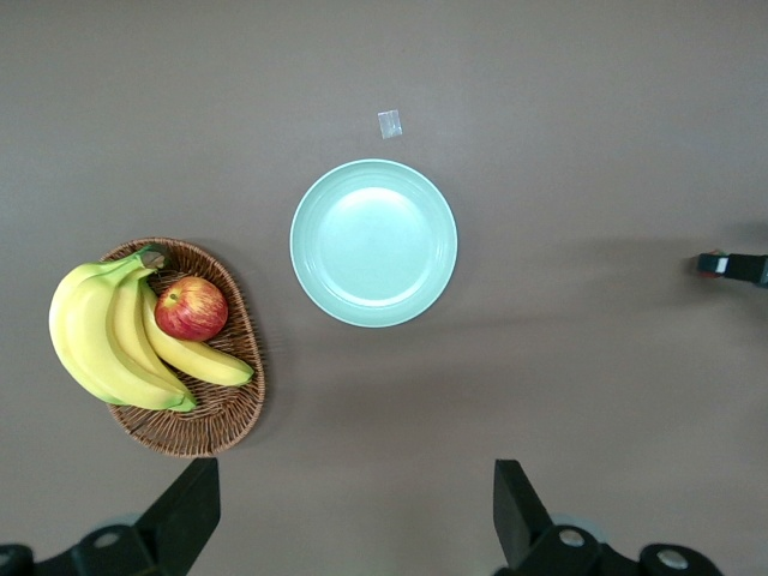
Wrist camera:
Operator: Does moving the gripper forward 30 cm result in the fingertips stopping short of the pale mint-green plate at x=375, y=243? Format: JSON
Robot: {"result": true}
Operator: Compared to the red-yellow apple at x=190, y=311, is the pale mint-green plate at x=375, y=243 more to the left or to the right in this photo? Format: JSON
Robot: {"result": "right"}
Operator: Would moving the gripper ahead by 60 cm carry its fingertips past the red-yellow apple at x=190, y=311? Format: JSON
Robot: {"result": true}
